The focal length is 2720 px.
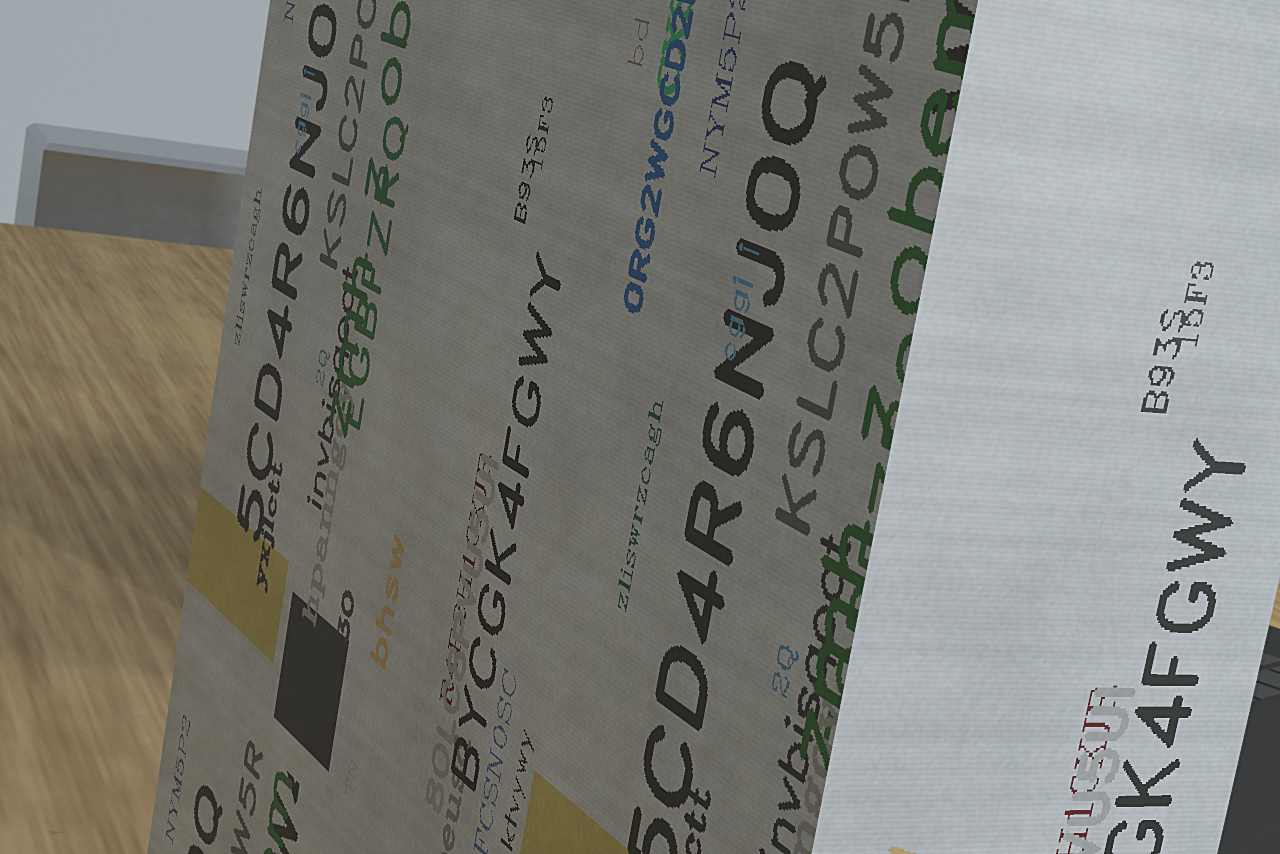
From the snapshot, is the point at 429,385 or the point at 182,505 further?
the point at 182,505

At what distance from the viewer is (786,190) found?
0.300 m

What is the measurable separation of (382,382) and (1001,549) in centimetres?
13.0

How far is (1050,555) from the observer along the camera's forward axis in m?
0.293

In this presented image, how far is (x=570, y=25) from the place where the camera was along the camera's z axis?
348mm

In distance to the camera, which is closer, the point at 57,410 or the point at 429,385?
the point at 429,385

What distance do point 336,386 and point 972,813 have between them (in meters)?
0.147

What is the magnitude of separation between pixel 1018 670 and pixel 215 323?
951 millimetres

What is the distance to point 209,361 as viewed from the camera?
1.131 meters

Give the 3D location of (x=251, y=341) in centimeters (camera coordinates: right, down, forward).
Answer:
(-6.3, -1.4, 44.1)

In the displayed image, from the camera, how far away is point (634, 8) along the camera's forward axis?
333 millimetres

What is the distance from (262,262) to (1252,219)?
0.193 m

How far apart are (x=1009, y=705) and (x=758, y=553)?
0.105ft

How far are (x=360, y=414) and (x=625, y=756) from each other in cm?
9.5

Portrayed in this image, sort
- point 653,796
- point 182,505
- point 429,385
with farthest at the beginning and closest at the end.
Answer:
1. point 182,505
2. point 429,385
3. point 653,796

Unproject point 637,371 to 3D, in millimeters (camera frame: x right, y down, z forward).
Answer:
(0, -7, 327)

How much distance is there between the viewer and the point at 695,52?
1.048ft

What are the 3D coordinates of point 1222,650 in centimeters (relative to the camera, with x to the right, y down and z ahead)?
(6.6, 2.5, 30.8)

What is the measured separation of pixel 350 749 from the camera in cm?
39.7

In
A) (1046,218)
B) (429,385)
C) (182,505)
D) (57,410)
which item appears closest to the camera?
(1046,218)

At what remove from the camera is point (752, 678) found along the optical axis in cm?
30.1

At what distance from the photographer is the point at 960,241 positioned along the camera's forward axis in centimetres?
27.7
